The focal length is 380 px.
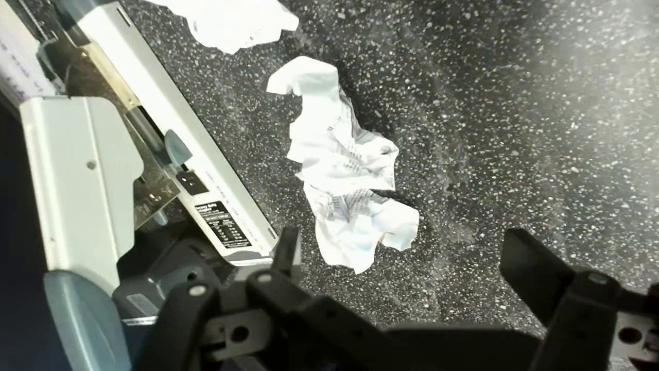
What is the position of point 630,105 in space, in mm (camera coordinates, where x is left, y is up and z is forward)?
(-178, 49, 224)

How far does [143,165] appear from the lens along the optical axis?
335 millimetres

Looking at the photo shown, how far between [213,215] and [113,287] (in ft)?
0.424

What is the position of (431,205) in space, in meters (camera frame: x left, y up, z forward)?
(-0.085, -0.016, 0.320)

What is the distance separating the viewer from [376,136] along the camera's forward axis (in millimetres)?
260

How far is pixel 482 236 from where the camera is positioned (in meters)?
0.320

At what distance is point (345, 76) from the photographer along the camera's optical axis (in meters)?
0.277

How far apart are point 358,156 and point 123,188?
0.195 metres

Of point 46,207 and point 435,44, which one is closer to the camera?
point 435,44

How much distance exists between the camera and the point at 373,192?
1.091 feet

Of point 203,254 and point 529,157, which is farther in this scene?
point 203,254

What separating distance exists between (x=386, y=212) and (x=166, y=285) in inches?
9.76

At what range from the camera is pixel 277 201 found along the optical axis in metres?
0.387

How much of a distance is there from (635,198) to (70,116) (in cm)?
40.7

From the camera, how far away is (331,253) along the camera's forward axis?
30.0 centimetres

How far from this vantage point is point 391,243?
0.306 metres

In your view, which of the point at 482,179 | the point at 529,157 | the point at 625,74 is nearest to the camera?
the point at 625,74

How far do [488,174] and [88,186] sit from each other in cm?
30.2

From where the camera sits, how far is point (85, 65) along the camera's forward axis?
0.326m

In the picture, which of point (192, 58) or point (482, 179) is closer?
point (482, 179)

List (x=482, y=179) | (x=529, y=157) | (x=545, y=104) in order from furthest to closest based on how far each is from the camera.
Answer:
(x=482, y=179)
(x=529, y=157)
(x=545, y=104)

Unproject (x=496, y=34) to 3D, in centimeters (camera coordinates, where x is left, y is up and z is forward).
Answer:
(-9.9, 9.2, 22.6)

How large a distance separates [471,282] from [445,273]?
0.025m
